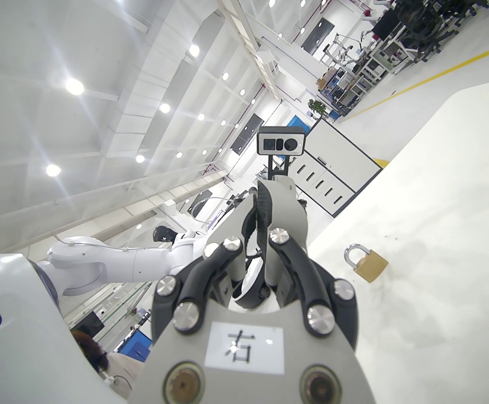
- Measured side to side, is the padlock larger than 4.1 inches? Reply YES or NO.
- NO
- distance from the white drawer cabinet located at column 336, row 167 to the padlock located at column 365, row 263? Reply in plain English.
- Roughly 75.0 inches in a straight line.
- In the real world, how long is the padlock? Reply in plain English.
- About 2.5 inches, I think.
